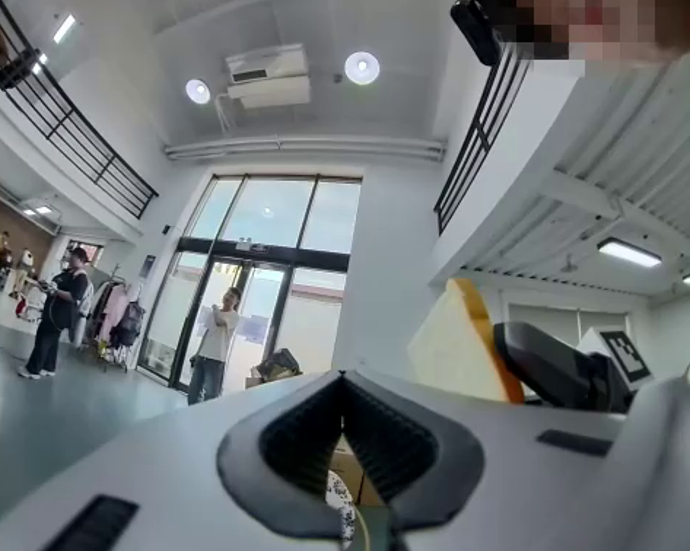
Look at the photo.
distance camera to the point at (x=361, y=302)	3.02 m
the point at (x=482, y=181)/the point at (x=422, y=129) farther from lens	the point at (x=422, y=129)
estimated depth of the point at (x=137, y=169)	3.31 m
d(the point at (x=401, y=171), the point at (x=422, y=129))	1.27 m
